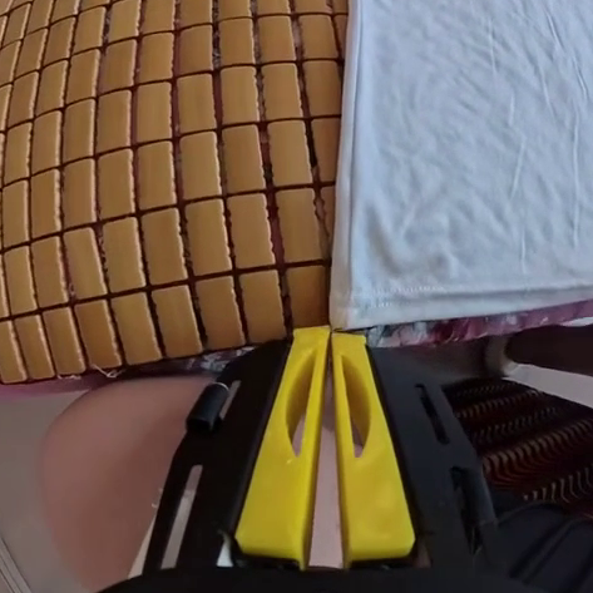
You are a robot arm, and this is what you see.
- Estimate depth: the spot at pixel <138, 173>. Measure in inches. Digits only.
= 8.2
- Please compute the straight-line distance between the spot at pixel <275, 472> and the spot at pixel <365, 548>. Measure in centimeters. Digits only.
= 2.5
